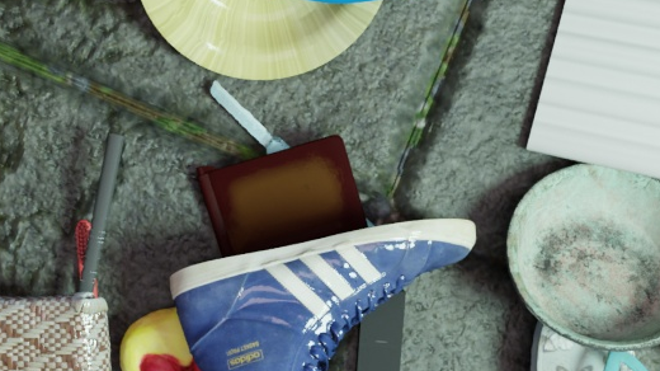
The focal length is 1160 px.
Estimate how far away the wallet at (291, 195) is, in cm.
89.0
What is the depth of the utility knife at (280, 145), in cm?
89.6
